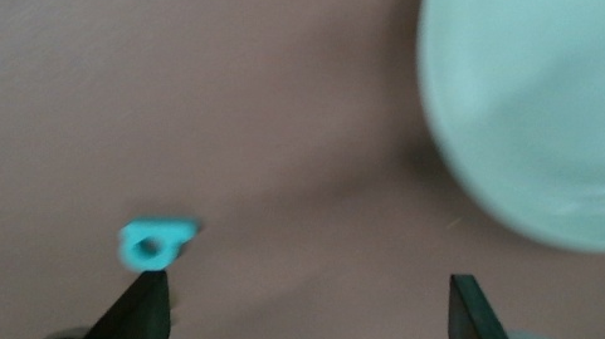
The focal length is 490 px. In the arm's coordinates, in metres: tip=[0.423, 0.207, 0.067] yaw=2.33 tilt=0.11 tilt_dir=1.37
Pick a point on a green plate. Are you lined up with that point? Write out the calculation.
Green plate: pixel (542, 118)
Going straight down, the gripper lands at: (311, 201)
Error right in the picture ≈ 0.110 m
Error up in the picture ≈ 0.039 m
Picture right, in the arm's axes = (cos(yaw), sin(yaw)) = (cos(2.33), sin(2.33)) = (-0.688, 0.725)
Picture up, in the arm's axes = (-sin(yaw), cos(yaw)) = (-0.725, -0.688)
Move = error right × picture right + error up × picture up = 0.110 × (-0.688, 0.725) + 0.039 × (-0.725, -0.688) = (-0.104, 0.053) m
Target = tip + move = (0.423, 0.207) + (-0.104, 0.053) = (0.319, 0.260) m
Distance to move = √((-0.104)² + 0.053²) = 0.117 m
Lined up (within 0.02 m)? 0.117 ≥ 0.02, so no
